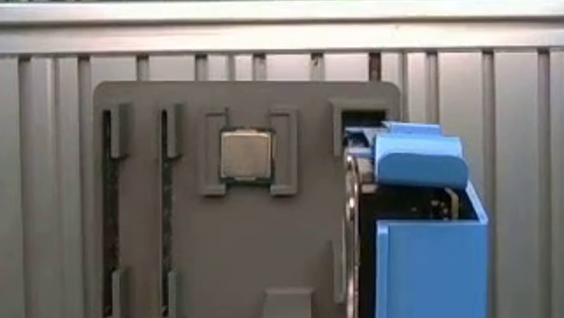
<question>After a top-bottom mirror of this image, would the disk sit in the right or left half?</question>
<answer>Right</answer>
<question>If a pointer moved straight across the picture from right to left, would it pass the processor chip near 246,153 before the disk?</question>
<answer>No</answer>
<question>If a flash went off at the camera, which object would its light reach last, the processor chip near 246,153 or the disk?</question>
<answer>The processor chip</answer>
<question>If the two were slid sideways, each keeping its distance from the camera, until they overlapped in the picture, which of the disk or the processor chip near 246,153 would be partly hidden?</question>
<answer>The processor chip</answer>
